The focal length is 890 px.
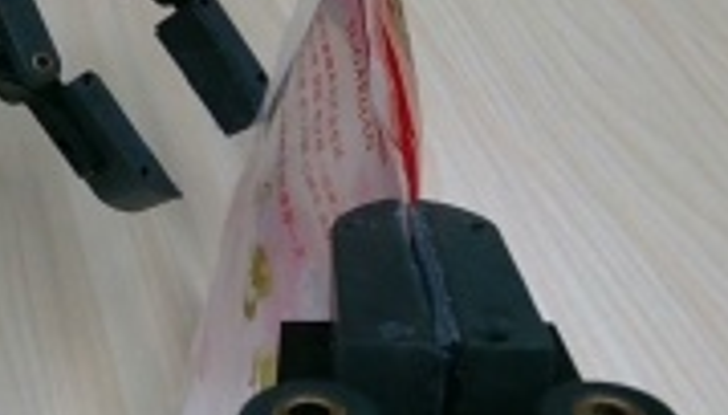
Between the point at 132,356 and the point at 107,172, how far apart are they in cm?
10.2

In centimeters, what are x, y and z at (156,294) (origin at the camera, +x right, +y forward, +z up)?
(-7.7, 32.3, -3.2)

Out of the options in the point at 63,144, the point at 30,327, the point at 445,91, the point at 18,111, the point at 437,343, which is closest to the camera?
the point at 437,343

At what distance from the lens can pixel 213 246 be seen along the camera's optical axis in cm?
33.9

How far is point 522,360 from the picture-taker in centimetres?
7.9

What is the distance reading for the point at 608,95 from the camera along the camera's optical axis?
0.419 metres

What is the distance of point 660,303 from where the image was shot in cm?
35.1

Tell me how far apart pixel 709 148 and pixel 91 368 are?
11.19 inches

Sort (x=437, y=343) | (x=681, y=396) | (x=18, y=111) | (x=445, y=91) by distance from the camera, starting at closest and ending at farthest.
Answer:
(x=437, y=343) → (x=681, y=396) → (x=18, y=111) → (x=445, y=91)

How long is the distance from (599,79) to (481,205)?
10.4cm

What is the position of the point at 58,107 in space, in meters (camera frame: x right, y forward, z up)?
(-0.076, 0.216, 0.025)

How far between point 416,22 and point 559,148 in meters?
0.096

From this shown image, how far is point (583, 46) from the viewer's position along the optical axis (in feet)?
1.437

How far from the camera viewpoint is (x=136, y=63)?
392 millimetres

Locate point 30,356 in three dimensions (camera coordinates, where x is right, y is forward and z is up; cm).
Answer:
(-11.6, 30.1, -5.1)

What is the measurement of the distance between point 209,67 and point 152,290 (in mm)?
101

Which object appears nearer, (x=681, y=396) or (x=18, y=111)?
(x=681, y=396)

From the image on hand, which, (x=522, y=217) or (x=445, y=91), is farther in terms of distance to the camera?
(x=445, y=91)

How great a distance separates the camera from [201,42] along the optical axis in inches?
10.08

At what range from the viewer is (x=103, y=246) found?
13.08 inches

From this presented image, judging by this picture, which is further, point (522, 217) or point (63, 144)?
point (522, 217)

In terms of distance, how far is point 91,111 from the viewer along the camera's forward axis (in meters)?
0.218

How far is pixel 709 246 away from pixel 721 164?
0.159 feet
